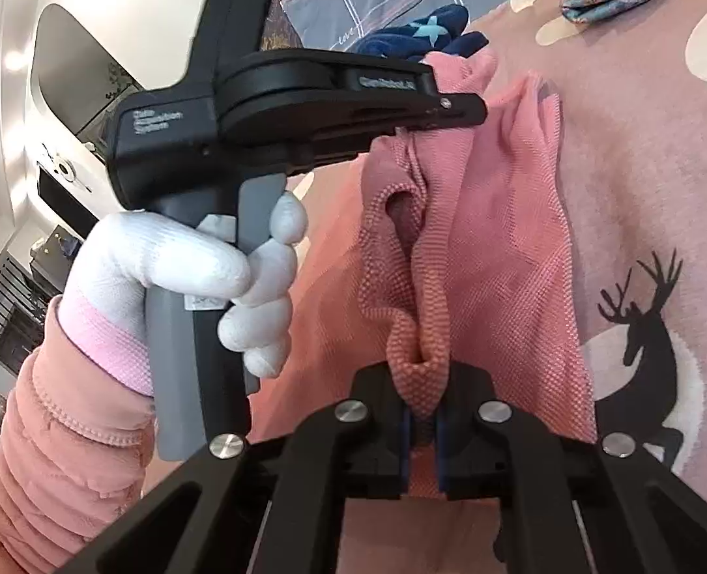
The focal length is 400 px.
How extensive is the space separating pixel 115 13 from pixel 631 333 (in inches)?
90.87

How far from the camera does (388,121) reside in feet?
0.464

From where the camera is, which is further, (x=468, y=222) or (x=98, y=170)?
(x=98, y=170)

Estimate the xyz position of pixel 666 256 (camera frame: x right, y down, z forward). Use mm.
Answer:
(112, -7, 113)

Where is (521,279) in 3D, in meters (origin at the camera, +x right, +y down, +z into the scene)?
(0.071, -0.002, 0.159)

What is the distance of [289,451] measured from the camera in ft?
0.241

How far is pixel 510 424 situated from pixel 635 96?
0.616 feet

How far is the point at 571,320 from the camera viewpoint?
0.129 meters

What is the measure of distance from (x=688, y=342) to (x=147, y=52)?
7.266 feet

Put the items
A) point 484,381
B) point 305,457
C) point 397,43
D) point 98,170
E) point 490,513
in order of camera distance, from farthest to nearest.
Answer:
1. point 98,170
2. point 397,43
3. point 490,513
4. point 484,381
5. point 305,457

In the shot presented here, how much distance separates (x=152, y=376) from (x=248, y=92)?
111 mm

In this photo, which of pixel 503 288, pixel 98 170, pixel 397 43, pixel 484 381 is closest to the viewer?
pixel 484 381

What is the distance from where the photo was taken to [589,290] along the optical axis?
13.8 cm

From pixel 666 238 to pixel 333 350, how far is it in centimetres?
19.1

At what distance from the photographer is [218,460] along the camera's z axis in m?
0.071

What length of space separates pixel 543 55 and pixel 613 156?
158 mm

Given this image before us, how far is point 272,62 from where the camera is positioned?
0.340 feet

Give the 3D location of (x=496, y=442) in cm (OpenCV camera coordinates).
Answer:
(2.8, 3.3, 7.4)

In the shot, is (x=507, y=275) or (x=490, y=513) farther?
(x=507, y=275)

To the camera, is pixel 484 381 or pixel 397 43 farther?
pixel 397 43

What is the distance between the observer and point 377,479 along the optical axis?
0.073 metres

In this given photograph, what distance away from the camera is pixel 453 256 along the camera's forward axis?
19.0 centimetres

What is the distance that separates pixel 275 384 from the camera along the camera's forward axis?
27.8cm
